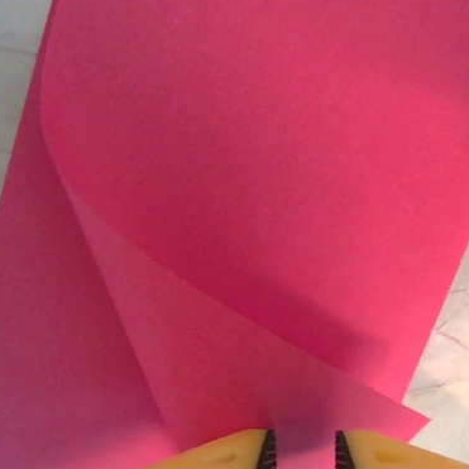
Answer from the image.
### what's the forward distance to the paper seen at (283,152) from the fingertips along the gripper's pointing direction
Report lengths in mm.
about 27 mm

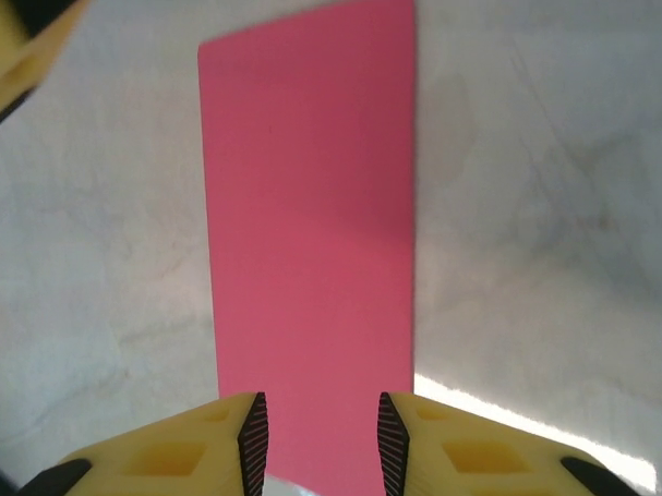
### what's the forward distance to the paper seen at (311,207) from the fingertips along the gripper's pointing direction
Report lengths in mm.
about 87 mm

